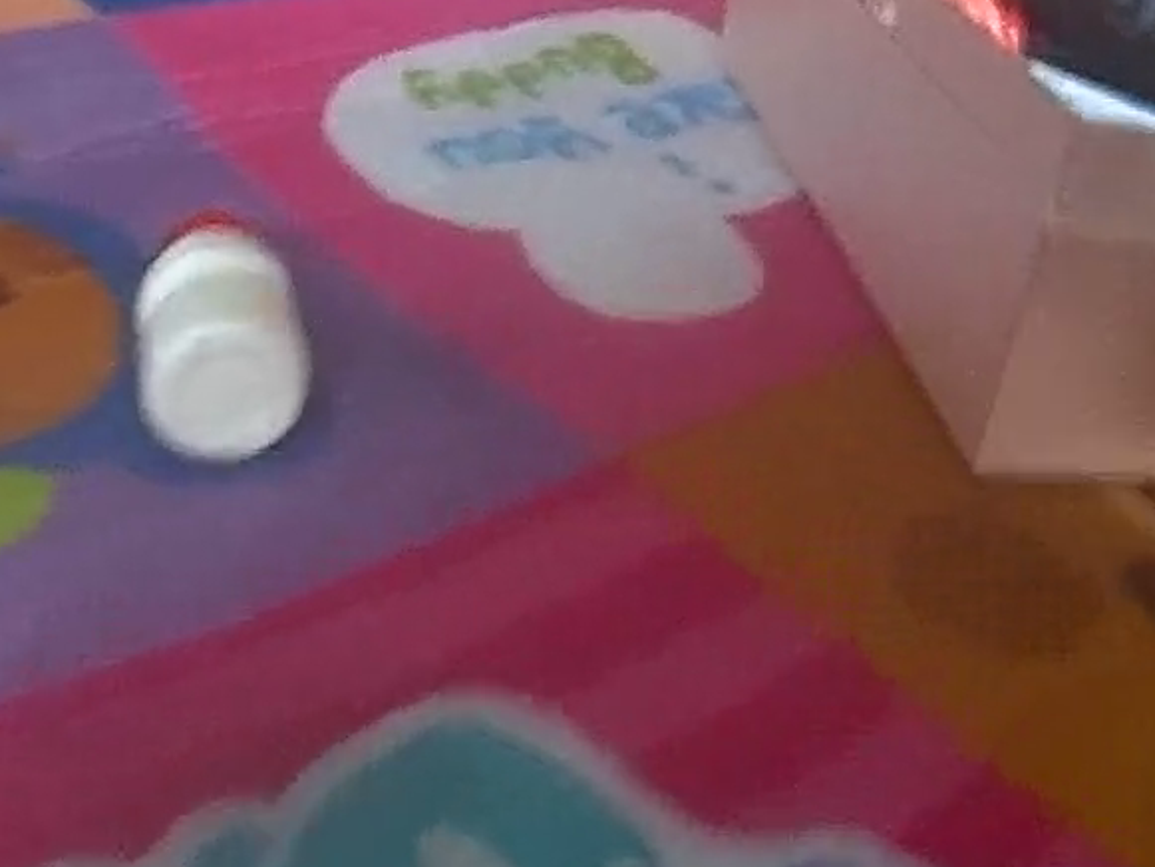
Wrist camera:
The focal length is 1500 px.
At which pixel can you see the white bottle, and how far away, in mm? x=219, y=343, 227 millimeters
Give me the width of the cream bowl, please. I'd need a view that shows the cream bowl, and this one doesn't.
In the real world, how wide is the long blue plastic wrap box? There isn't a long blue plastic wrap box in this view.
